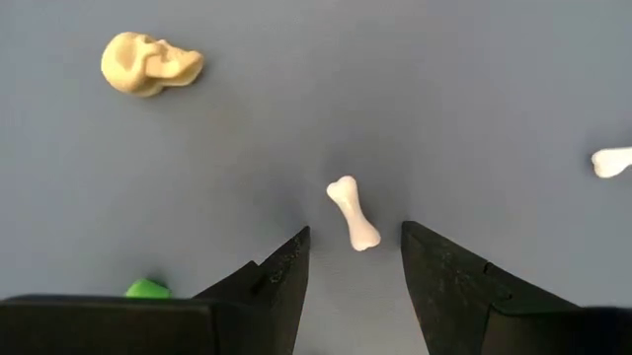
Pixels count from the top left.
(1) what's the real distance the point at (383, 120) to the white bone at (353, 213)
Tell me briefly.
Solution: roughly 0.030 m
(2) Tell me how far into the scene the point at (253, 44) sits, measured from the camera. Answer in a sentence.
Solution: It's 0.092 m away.
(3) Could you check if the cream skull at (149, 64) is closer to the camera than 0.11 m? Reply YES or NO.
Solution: YES
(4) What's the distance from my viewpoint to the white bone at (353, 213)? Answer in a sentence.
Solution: I'd say 0.100 m.
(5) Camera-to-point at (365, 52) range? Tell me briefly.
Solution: Roughly 0.094 m.
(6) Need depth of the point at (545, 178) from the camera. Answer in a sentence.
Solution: The point at (545, 178) sits about 0.105 m away.
